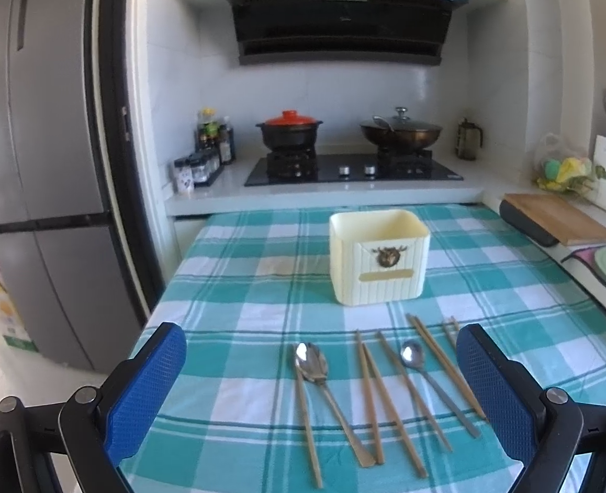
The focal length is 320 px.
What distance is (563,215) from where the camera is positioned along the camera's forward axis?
653 millimetres

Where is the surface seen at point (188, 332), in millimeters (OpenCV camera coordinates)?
(-193, 144, 506)

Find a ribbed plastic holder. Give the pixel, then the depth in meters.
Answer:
(378,256), 0.507 meters

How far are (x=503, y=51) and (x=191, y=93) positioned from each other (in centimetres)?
128.3

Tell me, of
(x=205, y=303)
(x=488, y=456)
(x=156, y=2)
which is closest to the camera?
(x=488, y=456)

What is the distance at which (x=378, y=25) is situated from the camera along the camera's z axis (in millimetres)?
1050

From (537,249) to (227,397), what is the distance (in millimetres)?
774

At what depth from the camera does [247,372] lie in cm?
42.9

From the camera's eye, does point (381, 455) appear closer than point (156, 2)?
Yes

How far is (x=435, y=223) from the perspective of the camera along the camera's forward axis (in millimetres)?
837

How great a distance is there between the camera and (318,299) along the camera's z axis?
576 mm

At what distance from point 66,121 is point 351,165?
1.031 metres

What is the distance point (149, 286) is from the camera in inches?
39.14

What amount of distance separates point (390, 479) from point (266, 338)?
0.286m

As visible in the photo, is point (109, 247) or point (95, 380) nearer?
point (109, 247)

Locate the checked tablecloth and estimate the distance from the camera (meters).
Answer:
(238,306), 0.567 meters

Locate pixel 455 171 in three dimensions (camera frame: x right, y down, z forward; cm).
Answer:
(58.1, -28.4, 111.9)

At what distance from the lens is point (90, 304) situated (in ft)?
3.482

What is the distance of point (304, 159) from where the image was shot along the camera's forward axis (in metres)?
1.145
